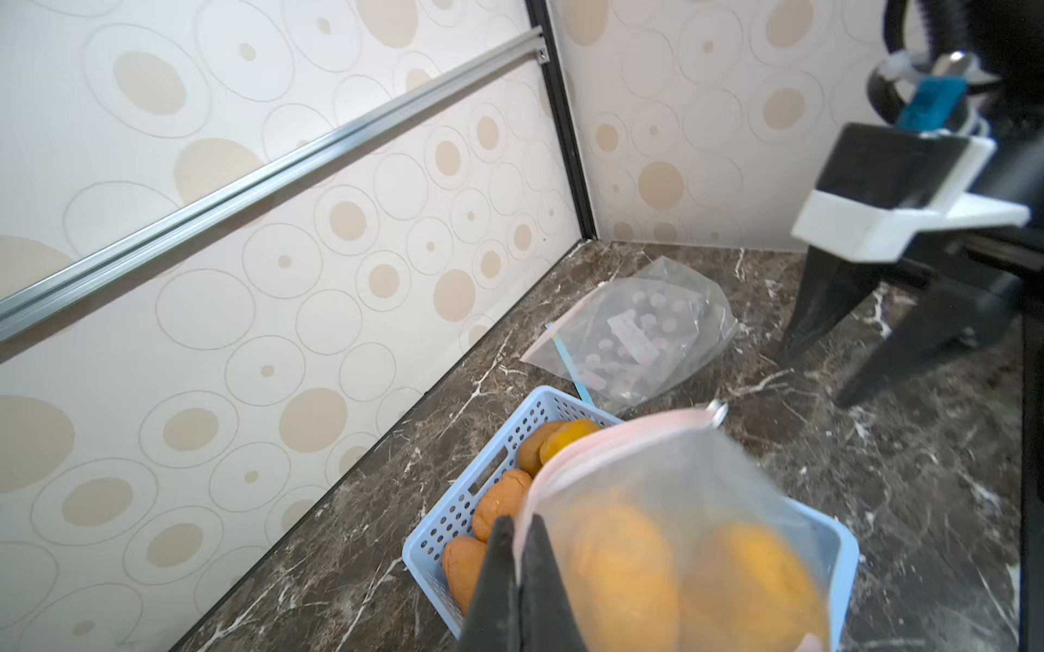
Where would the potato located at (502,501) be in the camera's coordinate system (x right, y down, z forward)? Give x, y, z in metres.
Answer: (-0.018, 0.192, 0.424)
